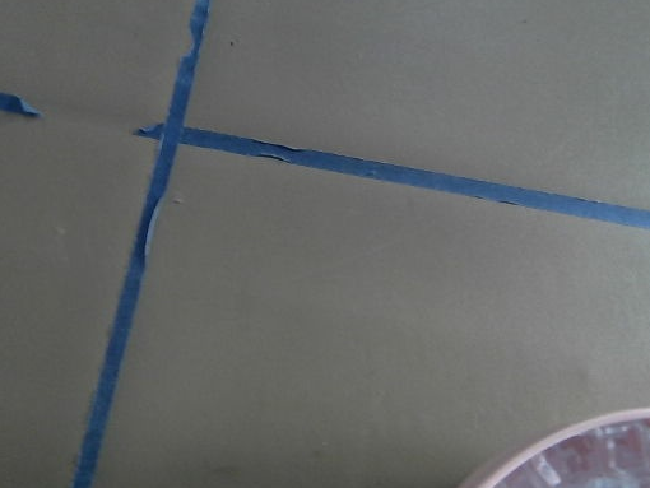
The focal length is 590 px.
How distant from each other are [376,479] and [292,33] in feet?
0.82

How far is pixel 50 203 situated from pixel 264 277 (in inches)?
4.88

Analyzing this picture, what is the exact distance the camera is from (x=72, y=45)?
0.34m

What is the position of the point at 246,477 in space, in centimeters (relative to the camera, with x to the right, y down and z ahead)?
(-4.1, 12.1, 30.8)

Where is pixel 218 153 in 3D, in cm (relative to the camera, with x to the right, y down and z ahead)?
(-5.9, -5.0, 33.1)

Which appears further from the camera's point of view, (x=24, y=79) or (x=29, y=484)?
(x=24, y=79)

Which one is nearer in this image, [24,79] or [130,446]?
[130,446]

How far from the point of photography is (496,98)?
33.4 centimetres

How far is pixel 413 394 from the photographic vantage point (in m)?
0.31

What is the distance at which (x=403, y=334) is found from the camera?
1.040 feet

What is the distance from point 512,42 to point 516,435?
22.0cm

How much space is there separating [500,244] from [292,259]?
0.12 m

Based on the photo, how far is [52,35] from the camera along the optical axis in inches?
13.40

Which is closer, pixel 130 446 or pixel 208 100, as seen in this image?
pixel 130 446

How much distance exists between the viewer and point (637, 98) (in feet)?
1.09

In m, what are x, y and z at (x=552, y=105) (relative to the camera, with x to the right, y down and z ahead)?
(0.130, -0.079, 0.333)

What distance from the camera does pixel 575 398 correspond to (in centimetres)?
31.2

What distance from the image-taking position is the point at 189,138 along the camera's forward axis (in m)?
0.33

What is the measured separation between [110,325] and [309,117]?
0.16 m

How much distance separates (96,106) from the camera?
334mm

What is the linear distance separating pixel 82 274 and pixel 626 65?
0.33 m
